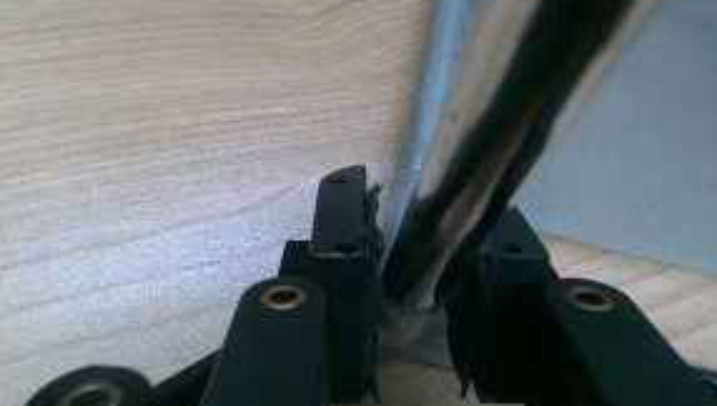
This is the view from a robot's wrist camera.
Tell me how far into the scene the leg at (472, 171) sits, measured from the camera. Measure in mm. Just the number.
58

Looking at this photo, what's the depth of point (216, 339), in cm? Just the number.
10.3

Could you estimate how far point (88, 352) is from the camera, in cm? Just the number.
9.9

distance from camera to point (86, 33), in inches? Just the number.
5.2

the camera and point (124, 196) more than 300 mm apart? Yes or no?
No.

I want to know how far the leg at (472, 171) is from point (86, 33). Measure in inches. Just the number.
4.5

